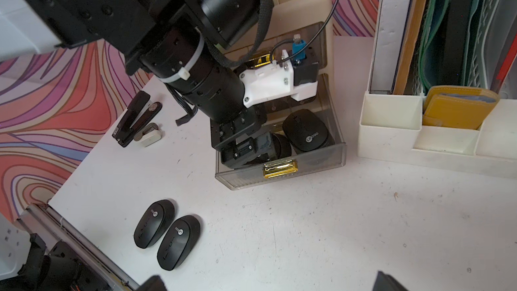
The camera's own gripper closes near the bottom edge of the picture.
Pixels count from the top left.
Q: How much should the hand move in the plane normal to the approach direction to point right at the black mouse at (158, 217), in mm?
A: left by 237 mm, down by 213 mm
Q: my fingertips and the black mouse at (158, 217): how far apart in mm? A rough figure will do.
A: 436 mm
